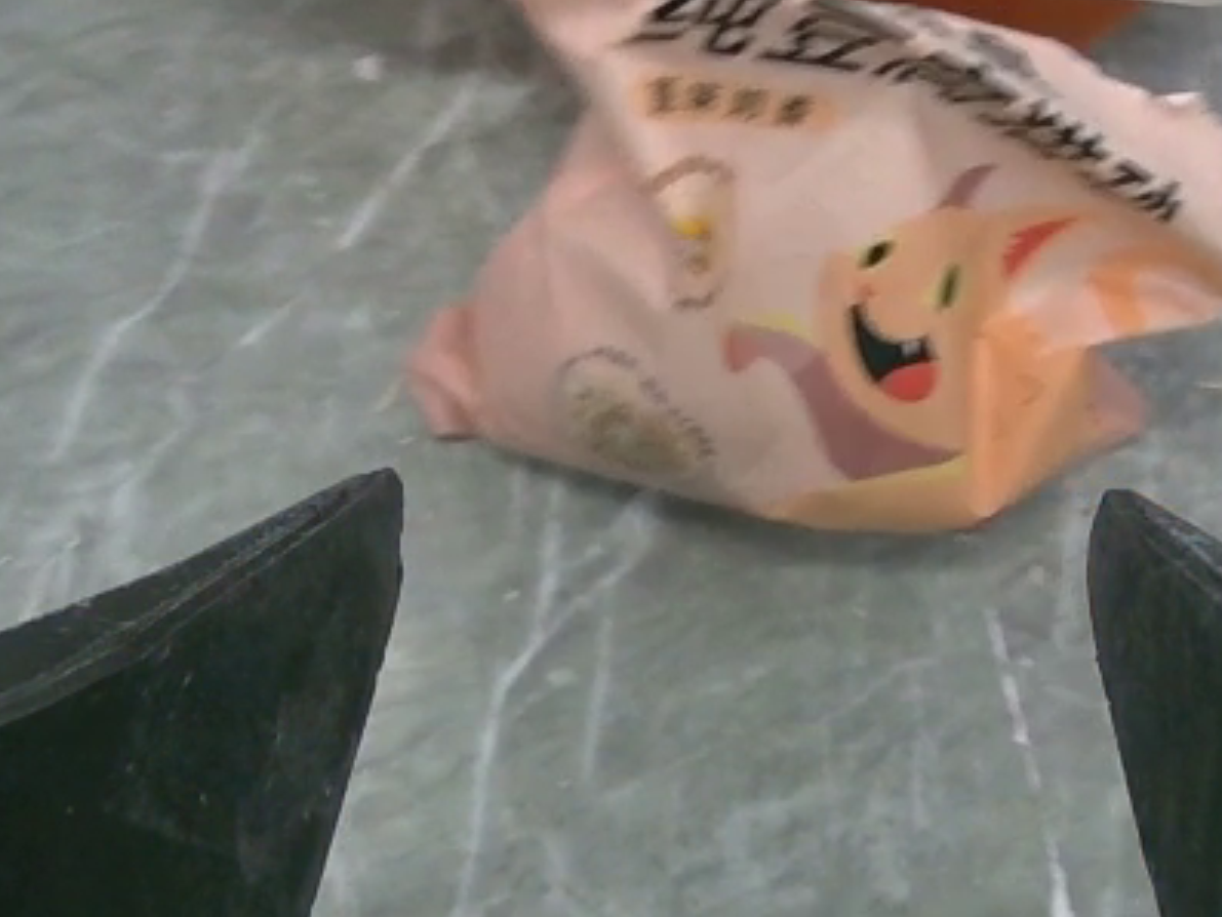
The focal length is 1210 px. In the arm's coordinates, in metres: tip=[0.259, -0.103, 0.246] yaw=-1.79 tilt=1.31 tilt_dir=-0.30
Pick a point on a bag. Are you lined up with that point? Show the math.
Bag: pixel (832, 250)
Spot straight below the gripper: (547, 734)
Gap right in the picture: about 0.051 m
Gap up in the picture: about 0.109 m
Picture right, in the arm's axes = (cos(yaw), sin(yaw)) = (cos(-1.79), sin(-1.79)) = (-0.217, -0.976)
Picture up, in the arm's axes = (-sin(yaw), cos(yaw)) = (0.976, -0.217)
Move = gap right * picture right + gap up * picture up = 0.051 * (-0.217, -0.976) + 0.109 * (0.976, -0.217) = (0.095, -0.073) m
Target = tip + move = (0.259, -0.103) + (0.095, -0.073) = (0.354, -0.176) m
Distance to move = sqrt(0.095^2 + (-0.073)^2) = 0.120 m
Lined up (within 0.02 m)? 0.120 >= 0.02, so no
